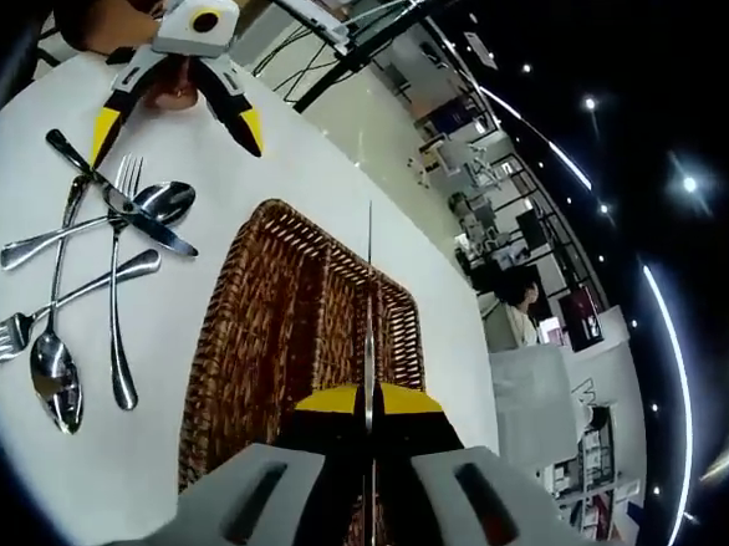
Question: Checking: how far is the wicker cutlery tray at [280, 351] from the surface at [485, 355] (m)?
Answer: It's about 0.715 meters.

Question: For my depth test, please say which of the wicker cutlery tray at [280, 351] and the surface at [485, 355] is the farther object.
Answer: That's the surface at [485, 355].

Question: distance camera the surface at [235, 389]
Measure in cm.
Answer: I'd estimate 17.6 centimeters.

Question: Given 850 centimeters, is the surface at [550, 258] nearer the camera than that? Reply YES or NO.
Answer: YES.

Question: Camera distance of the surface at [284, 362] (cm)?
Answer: Its depth is about 22.0 centimeters.

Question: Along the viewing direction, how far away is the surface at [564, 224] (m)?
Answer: It's roughly 4.129 meters from the lens.

